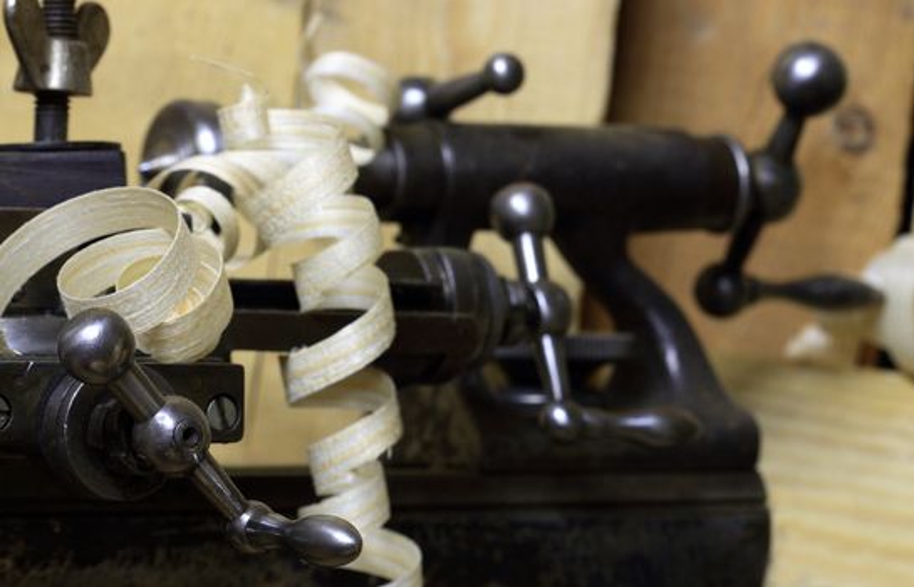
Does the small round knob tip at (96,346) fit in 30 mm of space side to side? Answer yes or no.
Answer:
yes
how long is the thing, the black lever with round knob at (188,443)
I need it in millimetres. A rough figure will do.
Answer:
96 mm
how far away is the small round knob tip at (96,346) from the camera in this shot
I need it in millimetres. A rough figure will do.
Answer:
570 mm
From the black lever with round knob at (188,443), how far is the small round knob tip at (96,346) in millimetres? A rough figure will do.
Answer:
39 mm
